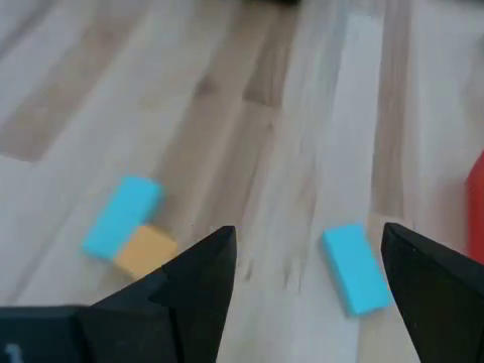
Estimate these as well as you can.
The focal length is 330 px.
### Seen from the camera, does reaching the orange block at (x=149, y=251) from its left put the hand between the light-blue block at (x=362, y=287) and the orange block at (x=149, y=251)?
no

### If a spotlight sweeping sideways lit the orange block at (x=149, y=251) first and then the light-blue block at (x=362, y=287), which way was it moving, right or left?
right

